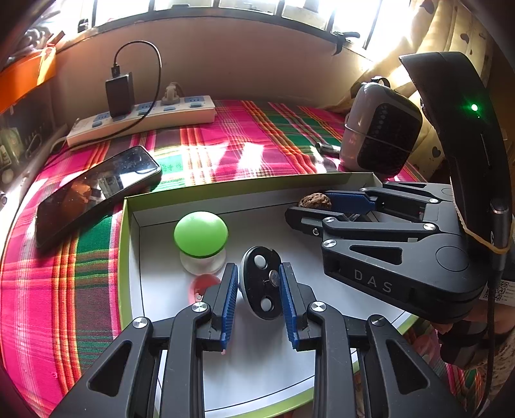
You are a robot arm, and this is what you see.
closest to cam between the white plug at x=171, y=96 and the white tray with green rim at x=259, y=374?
The white tray with green rim, by the look of it.
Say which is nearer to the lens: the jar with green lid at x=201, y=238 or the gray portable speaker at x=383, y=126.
The jar with green lid sits closer.
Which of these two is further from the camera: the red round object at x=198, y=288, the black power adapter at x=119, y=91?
The black power adapter is more distant.
